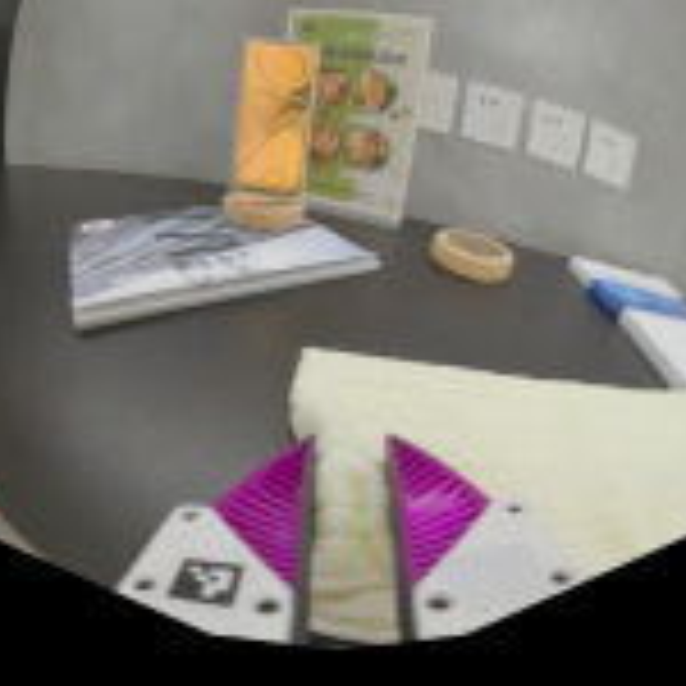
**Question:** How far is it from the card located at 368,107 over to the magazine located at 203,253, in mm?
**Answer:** 312 mm

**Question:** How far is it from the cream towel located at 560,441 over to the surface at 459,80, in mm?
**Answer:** 513 mm

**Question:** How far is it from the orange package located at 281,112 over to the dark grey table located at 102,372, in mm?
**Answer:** 333 mm

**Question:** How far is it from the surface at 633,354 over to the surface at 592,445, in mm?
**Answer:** 205 mm

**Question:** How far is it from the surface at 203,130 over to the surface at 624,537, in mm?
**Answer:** 761 mm

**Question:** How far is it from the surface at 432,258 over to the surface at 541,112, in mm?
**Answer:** 295 mm

